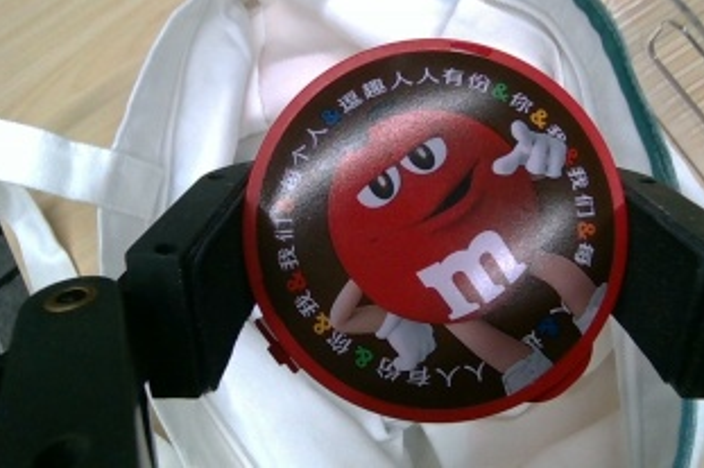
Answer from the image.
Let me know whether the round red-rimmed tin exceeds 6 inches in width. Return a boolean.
False
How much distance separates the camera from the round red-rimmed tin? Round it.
3 inches.
